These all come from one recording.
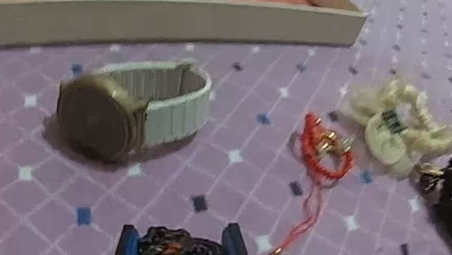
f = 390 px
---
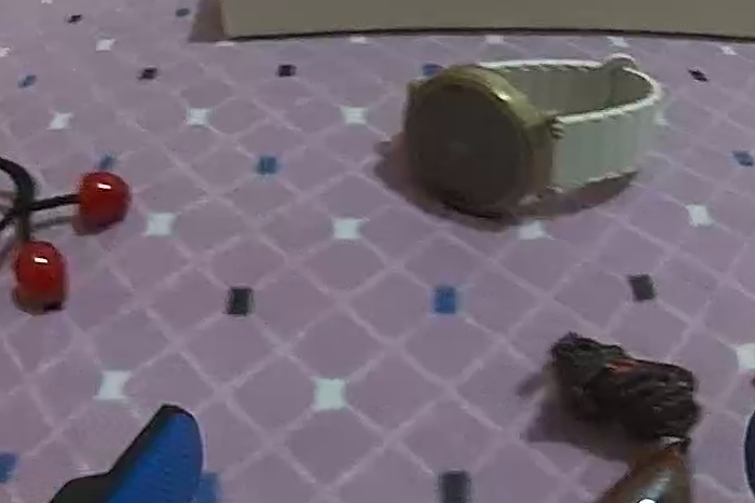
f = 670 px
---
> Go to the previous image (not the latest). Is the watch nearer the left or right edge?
left
